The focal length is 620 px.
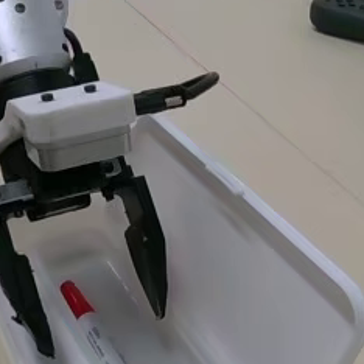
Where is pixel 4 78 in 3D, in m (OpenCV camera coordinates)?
(-0.088, -0.051, 0.296)

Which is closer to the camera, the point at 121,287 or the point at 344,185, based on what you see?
the point at 121,287

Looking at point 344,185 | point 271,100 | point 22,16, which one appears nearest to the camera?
point 22,16

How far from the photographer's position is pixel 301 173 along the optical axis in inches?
19.72

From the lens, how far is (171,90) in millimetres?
292

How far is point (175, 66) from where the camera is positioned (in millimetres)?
667

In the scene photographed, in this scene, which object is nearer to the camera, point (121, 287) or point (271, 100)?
point (121, 287)

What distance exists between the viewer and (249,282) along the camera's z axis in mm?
298

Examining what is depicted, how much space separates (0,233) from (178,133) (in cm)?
11.0

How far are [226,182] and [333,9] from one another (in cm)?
50.3

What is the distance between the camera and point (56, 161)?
0.832 feet

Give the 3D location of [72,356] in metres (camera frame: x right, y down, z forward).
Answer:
(-0.059, 0.095, 0.326)

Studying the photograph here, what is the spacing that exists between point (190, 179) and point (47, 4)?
118 mm

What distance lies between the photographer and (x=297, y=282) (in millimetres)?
272

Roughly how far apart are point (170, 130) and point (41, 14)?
9.2 centimetres

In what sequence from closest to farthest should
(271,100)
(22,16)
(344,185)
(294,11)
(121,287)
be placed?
1. (22,16)
2. (121,287)
3. (344,185)
4. (271,100)
5. (294,11)

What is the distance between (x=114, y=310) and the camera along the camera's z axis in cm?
35.8

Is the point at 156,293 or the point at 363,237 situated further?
the point at 363,237

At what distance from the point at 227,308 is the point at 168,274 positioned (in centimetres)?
5.2

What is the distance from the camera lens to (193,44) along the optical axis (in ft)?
2.341

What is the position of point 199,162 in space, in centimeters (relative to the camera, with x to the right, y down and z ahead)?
(0.9, -1.0, 31.9)

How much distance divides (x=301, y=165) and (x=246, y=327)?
23.3 cm

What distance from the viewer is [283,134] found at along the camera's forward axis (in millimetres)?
551
